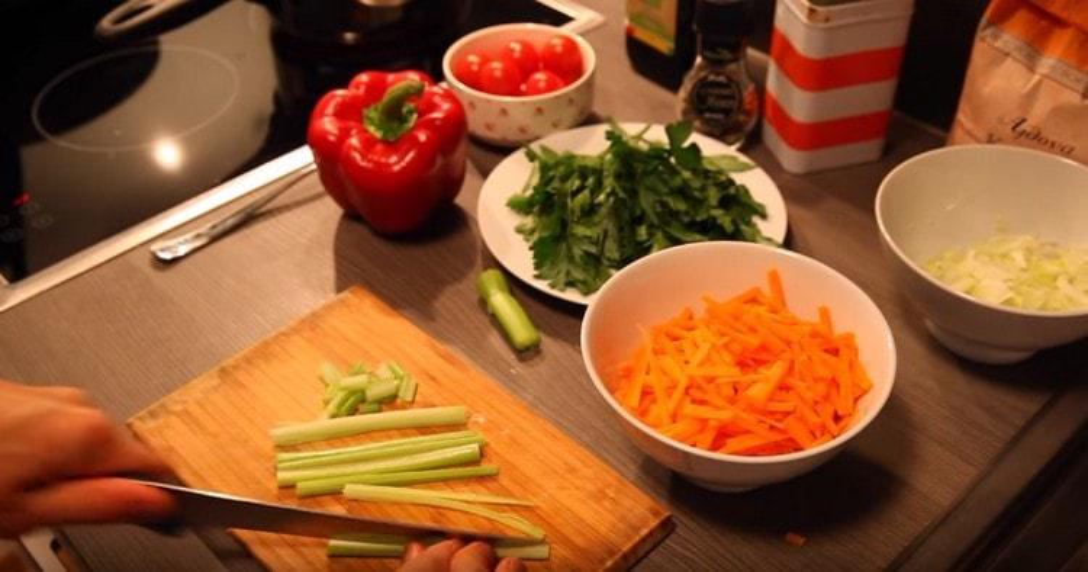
**How far is the kitchen knife from where the picture was taken?**
Close to 0.773 meters.

**Would the julienned carrot be more than 1 meter from the camera in this shot?**
No.

**Can you tell how far the spot at pixel 393,488 is from the camera?**
Roughly 0.827 meters.

**From where this photo was taken, how far away is the white plate?**
Around 1.056 meters.

**Tell me the distance between the camera and the spot at pixel 395,430.**
Close to 0.863 meters.

